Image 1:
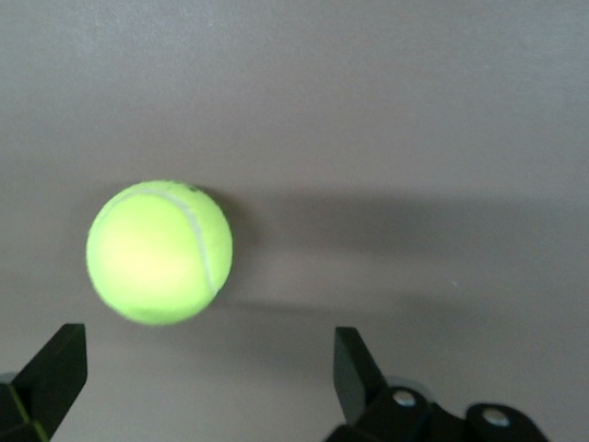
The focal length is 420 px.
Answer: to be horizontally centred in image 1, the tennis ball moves right.
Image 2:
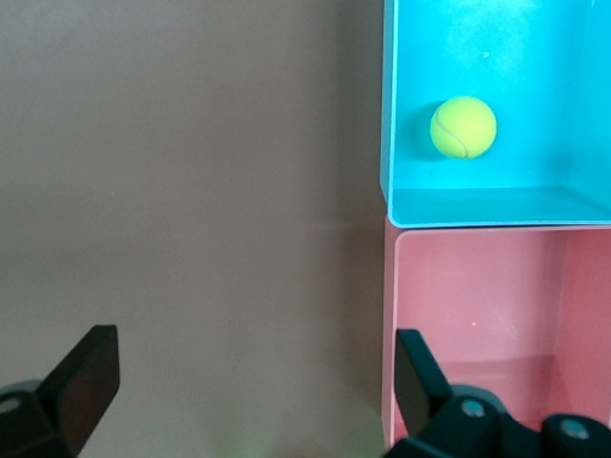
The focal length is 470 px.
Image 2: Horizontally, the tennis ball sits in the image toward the right.
